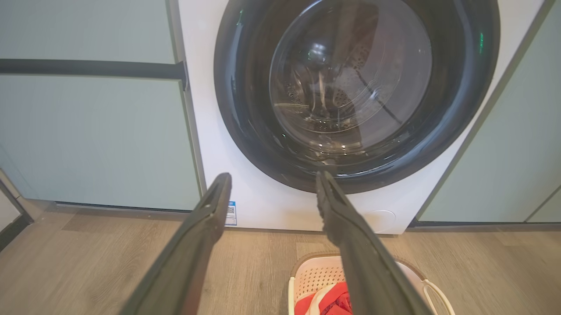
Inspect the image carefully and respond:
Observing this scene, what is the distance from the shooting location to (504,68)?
386 mm

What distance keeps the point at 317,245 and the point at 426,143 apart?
16.74 inches

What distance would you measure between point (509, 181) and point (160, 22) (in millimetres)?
936

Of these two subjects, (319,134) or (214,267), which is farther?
(214,267)

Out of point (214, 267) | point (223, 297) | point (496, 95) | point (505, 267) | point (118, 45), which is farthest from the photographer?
point (505, 267)

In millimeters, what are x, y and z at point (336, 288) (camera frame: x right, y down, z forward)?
(136, 328, 505)

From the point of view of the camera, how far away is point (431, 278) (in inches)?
23.67

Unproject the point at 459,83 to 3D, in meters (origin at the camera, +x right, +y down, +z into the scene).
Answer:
(0.321, -0.122, 0.369)

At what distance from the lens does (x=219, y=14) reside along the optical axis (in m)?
0.340

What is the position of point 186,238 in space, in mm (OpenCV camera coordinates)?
(-31, 29, 70)

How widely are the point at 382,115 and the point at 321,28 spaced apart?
0.740ft

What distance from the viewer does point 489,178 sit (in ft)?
1.860

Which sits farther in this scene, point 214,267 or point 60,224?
point 60,224

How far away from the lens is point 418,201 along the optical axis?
591 millimetres

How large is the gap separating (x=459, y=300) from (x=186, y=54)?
896 mm

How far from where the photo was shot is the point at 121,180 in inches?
22.22

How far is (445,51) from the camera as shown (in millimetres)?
348

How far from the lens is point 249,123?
434 millimetres

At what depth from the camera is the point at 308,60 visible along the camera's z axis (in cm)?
40.4

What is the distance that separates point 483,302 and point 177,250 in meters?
0.858

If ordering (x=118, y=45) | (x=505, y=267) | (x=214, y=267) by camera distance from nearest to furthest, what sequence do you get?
(x=118, y=45) < (x=214, y=267) < (x=505, y=267)

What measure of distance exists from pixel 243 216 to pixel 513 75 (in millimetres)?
712

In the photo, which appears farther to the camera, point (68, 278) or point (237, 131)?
point (68, 278)
